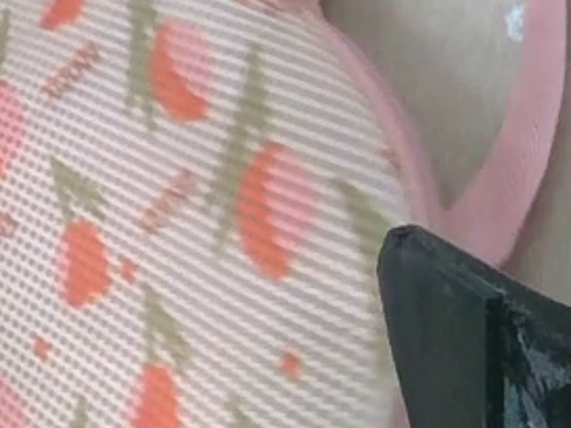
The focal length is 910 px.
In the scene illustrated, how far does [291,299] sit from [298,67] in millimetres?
54

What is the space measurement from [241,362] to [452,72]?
98mm

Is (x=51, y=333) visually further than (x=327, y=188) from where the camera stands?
Yes

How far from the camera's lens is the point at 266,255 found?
21.6 cm

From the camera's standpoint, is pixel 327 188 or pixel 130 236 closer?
pixel 327 188

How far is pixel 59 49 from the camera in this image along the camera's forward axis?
0.26 m

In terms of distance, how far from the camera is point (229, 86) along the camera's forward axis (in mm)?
227

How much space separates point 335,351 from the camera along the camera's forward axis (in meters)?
0.20

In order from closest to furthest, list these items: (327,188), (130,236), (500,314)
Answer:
(500,314) → (327,188) → (130,236)

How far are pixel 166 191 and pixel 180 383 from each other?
0.05 m

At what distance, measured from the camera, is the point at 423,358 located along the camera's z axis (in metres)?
0.14

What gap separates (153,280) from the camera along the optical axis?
0.23m

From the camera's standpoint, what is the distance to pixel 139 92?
9.46 inches

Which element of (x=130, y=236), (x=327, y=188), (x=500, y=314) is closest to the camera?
(x=500, y=314)

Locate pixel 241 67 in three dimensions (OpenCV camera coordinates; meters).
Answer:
(-0.011, -0.036, 0.225)

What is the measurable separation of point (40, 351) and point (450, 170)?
0.398 feet

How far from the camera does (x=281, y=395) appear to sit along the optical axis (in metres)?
0.21

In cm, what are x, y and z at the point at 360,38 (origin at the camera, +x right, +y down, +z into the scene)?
(2.1, -5.1, 26.6)

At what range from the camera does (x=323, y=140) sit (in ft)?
0.69

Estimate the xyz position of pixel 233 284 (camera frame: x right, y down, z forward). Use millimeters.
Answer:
(-13, 17, 221)

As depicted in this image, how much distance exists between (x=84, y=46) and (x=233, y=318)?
0.09 m
